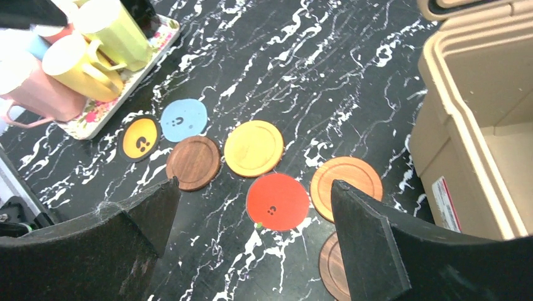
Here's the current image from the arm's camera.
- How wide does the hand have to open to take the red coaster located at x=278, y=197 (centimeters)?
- 8.5 cm.
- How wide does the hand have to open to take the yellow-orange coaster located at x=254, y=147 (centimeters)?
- 8.9 cm.
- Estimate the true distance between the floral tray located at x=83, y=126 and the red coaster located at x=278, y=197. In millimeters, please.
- 402 mm.
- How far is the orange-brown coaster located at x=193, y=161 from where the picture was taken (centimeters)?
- 41.8 cm.
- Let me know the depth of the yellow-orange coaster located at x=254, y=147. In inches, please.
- 15.8 in.
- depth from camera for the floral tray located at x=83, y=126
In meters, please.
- 0.508 m.
